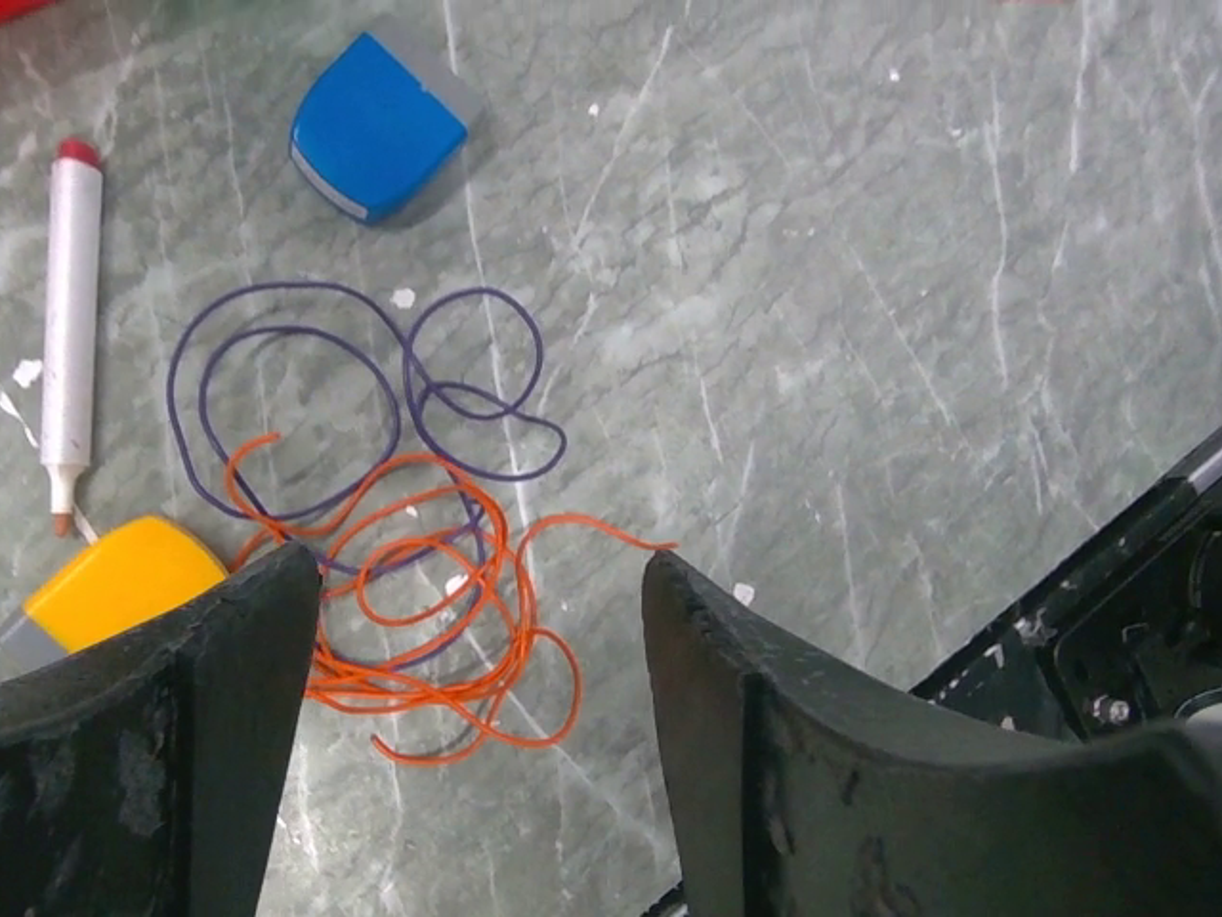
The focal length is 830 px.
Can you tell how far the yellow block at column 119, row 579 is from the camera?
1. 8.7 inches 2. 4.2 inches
1
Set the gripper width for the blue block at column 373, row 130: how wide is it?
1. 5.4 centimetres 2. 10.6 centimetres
1
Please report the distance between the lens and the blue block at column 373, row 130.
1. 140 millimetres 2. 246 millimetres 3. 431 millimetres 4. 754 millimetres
2
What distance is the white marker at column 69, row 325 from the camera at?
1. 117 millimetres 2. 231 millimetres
2
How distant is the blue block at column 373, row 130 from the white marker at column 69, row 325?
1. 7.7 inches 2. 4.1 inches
2
